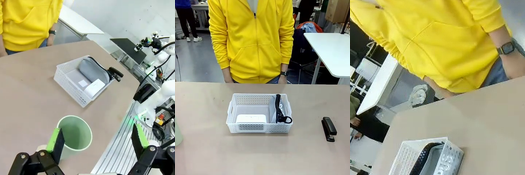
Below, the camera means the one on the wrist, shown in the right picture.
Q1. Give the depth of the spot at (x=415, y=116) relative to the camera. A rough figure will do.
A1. The depth is 114cm.

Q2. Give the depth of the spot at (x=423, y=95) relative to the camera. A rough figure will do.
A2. The depth is 239cm.

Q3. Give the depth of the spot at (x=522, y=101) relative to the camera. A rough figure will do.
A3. The depth is 62cm.

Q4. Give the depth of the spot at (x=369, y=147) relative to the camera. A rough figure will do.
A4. The depth is 436cm.

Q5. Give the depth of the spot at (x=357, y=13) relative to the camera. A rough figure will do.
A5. The depth is 81cm.

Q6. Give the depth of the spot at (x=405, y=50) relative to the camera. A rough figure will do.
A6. The depth is 83cm.

